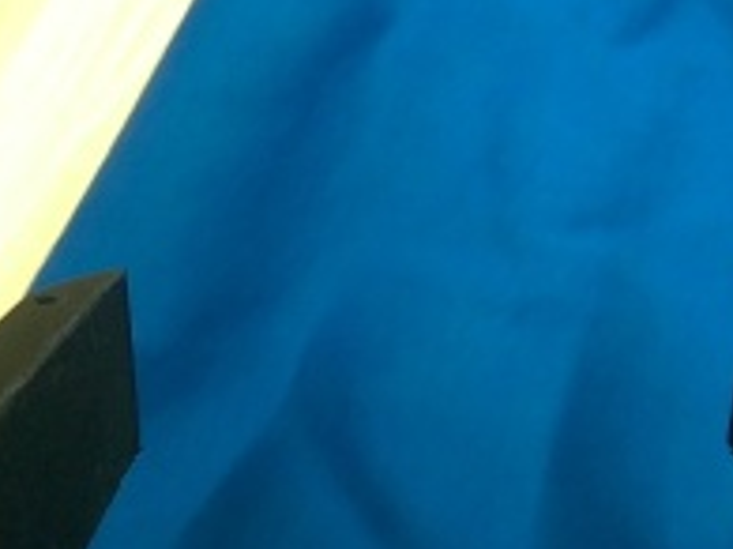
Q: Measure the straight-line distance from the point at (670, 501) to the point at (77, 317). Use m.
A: Best guess: 0.095 meters.
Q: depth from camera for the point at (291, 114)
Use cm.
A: I'd say 13.8 centimeters.
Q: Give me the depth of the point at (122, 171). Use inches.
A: Approximately 5.1 inches.
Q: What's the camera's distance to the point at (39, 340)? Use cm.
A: 7.7 centimeters.
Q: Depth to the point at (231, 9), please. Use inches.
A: Somewhere near 5.5 inches.
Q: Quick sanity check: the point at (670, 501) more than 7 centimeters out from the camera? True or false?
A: True
